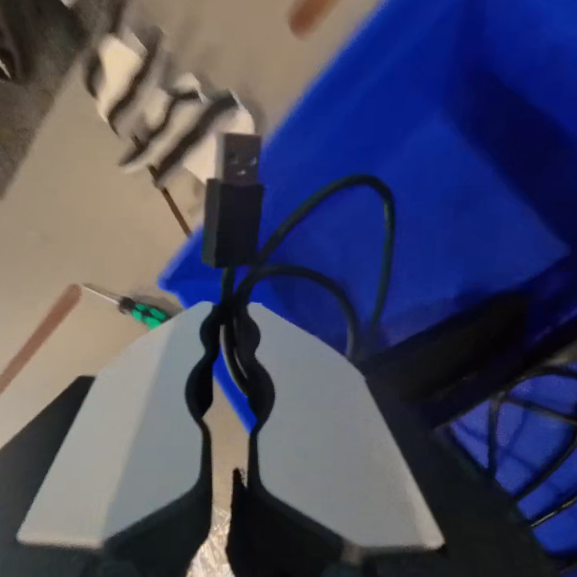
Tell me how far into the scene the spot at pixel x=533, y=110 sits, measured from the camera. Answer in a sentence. Seen from the camera, the spot at pixel x=533, y=110 lies at a depth of 10.3 in.
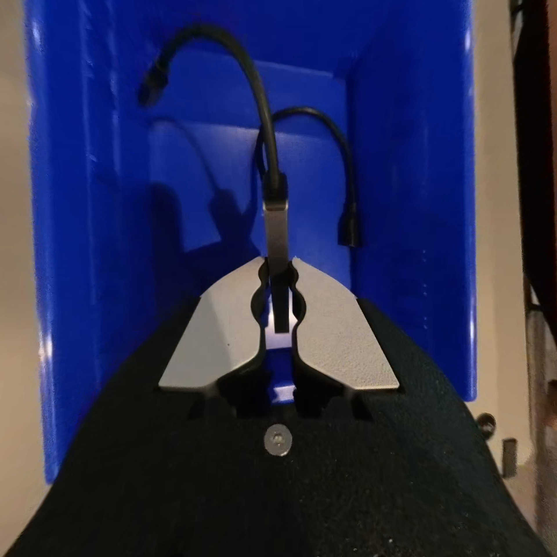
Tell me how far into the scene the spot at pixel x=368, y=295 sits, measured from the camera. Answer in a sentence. Seen from the camera, the spot at pixel x=368, y=295 lies at a depth of 8.5 in.
